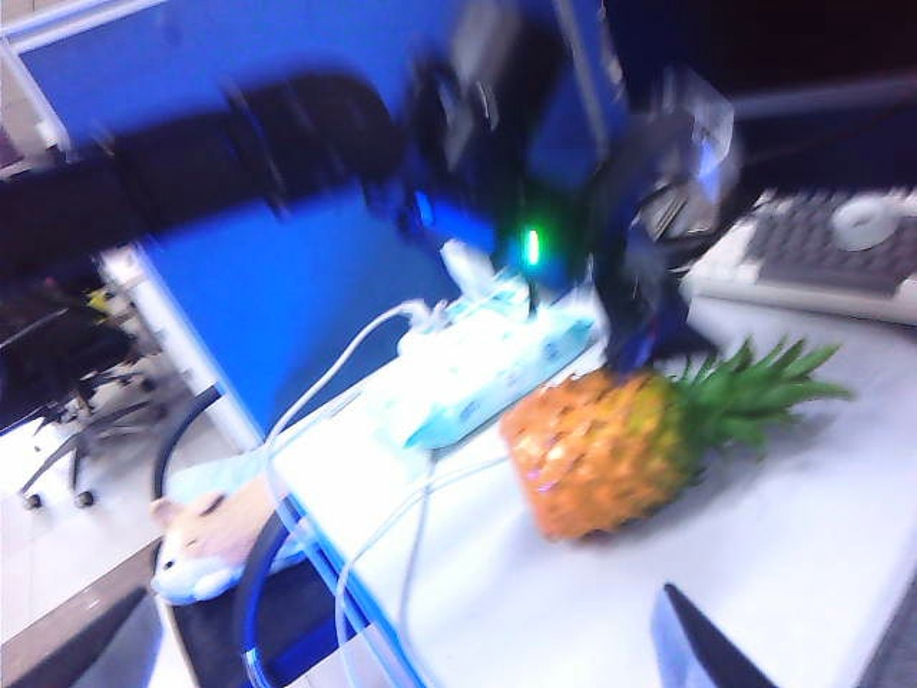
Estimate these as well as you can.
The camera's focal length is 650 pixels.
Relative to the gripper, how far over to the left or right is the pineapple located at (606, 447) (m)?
Right: 0.090m.
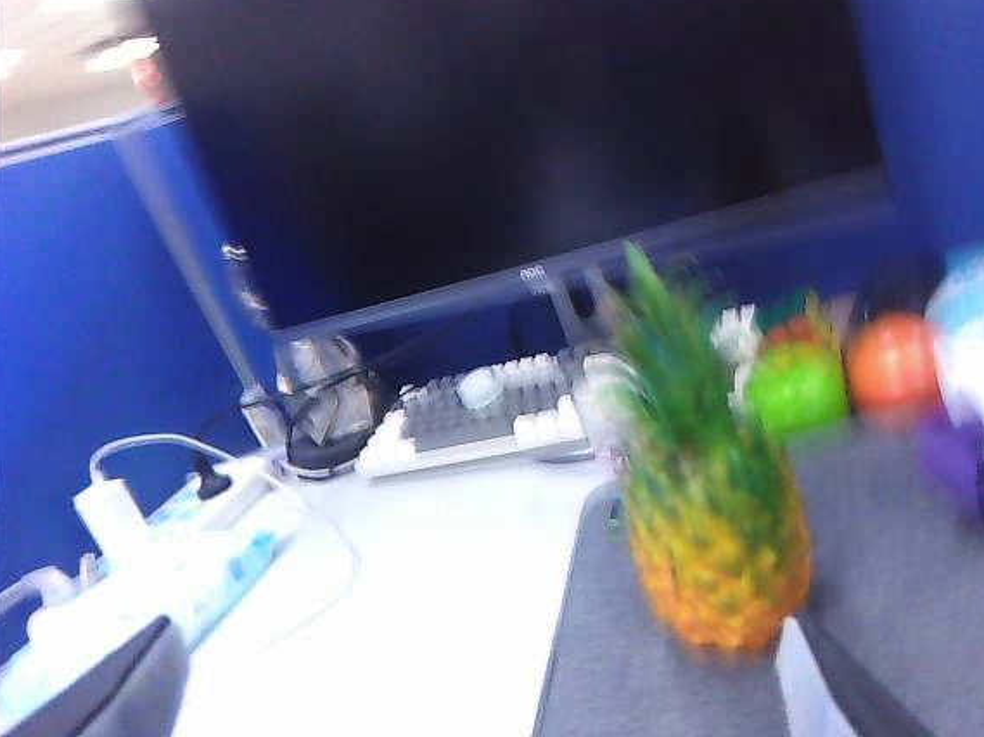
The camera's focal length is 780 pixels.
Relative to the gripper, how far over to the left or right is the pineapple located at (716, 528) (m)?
Right: 0.086m.
